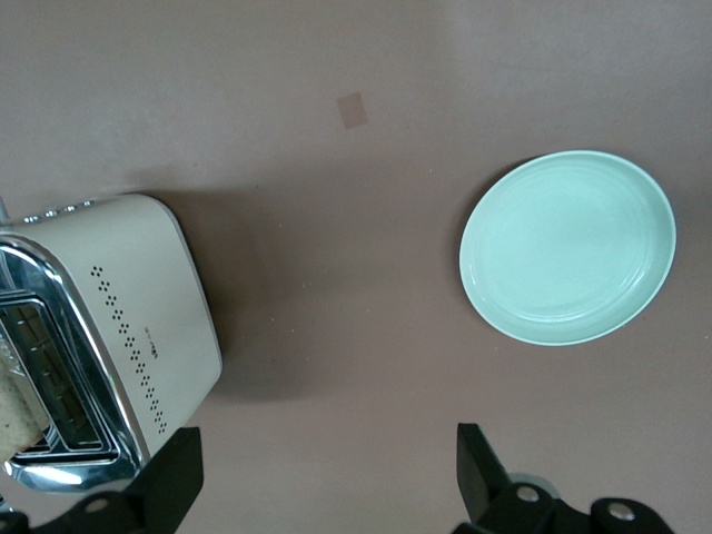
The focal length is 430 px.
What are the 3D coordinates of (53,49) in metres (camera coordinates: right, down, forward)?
(-0.306, -0.223, 0.429)

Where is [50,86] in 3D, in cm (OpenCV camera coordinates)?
(-32.0, -19.2, 44.3)

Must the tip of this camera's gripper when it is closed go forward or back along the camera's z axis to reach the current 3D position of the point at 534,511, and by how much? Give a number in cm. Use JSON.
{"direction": "back", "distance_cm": 6.6}

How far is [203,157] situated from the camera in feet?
1.477

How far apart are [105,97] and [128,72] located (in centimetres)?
3.8

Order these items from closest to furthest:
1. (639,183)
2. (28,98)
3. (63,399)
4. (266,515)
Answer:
(63,399), (639,183), (28,98), (266,515)

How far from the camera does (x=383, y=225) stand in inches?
17.79

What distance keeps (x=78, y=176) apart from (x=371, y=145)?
0.329 m

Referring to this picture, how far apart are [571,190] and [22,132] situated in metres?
0.576

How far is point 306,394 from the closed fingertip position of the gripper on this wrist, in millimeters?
397

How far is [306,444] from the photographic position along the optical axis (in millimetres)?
577

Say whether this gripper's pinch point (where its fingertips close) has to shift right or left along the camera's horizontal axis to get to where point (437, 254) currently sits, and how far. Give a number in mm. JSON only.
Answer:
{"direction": "right", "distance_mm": 93}

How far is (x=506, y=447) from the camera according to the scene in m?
0.536

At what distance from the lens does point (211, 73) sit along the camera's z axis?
16.44 inches

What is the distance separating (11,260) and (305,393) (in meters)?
0.340

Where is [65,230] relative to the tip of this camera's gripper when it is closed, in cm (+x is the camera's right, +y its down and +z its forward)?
(-22.5, -9.5, 17.7)

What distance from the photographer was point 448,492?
57.5 centimetres

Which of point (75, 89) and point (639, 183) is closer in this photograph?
point (639, 183)

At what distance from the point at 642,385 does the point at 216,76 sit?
0.561 m

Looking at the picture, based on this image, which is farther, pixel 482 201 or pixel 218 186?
pixel 218 186

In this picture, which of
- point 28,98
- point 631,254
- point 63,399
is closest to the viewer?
point 63,399

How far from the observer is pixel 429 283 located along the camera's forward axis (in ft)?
1.537

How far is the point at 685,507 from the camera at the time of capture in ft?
1.751

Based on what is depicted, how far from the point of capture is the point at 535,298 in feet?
1.479

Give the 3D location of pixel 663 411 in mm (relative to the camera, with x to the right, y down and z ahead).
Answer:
(348, 159, 488)

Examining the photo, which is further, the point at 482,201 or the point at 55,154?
the point at 55,154

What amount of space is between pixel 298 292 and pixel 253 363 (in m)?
0.120
